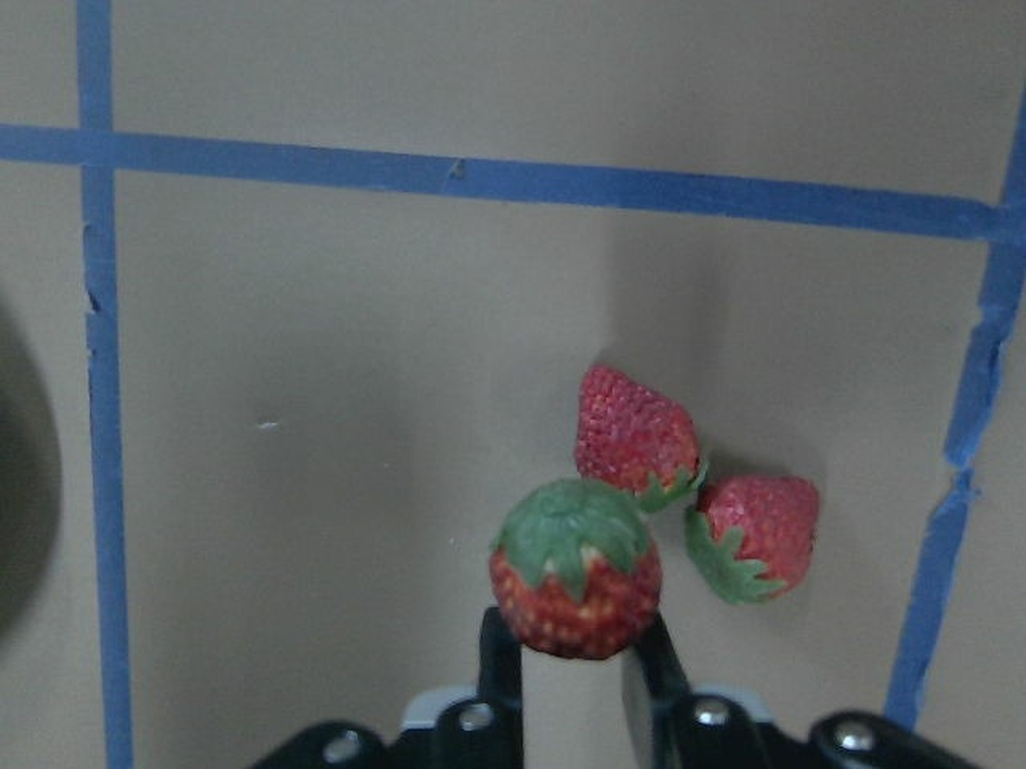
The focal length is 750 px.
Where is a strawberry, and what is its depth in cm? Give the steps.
Location: (574, 569)
Edge pixels: (546, 484), (604, 658)
Size in pixels = sqrt((604 - 546)**2 + (658 - 484)**2) = 183 px
Real size ~ 3.2 cm
Depth = focal length * real size / size in pixels = 750 * 3.2 / 183 = 13.1 cm
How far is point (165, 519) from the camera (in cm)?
22.5
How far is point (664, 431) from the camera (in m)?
0.18
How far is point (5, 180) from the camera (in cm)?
20.7
